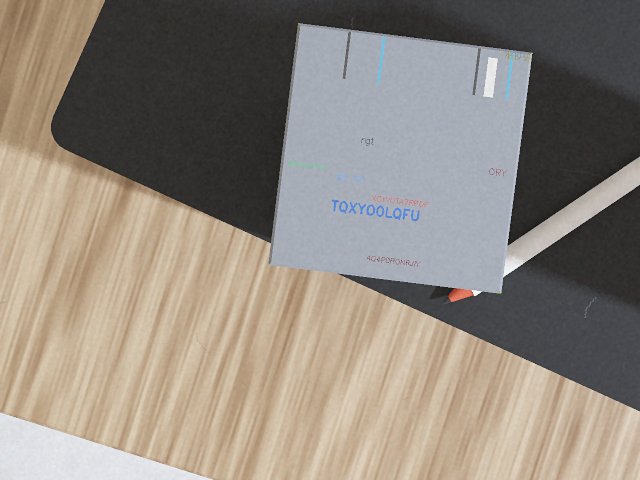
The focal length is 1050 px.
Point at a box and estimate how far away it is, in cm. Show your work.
Location: (399, 158)
Opposite edges: (385, 278), (415, 38)
Size in pixels = √((415 − 385)² + (278 − 38)²) = 242 px
Actual size ≈ 7.2 cm
Distance = focal length × actual size ÷ size in pixels = 1050 × 7.2 ÷ 242 = 31.2 cm
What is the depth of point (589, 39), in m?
0.51
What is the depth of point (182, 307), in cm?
51.1
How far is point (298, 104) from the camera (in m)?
0.31
